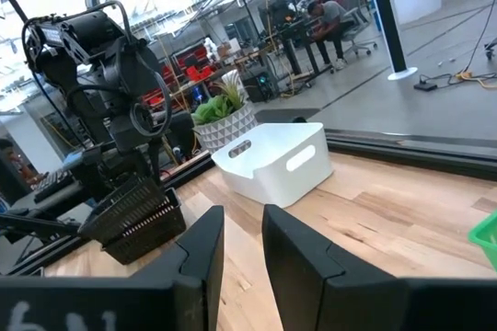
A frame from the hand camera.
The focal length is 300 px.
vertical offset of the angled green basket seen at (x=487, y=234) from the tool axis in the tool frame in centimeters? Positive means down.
7
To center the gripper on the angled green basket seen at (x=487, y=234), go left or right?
right
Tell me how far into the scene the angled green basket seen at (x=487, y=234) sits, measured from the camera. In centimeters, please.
22
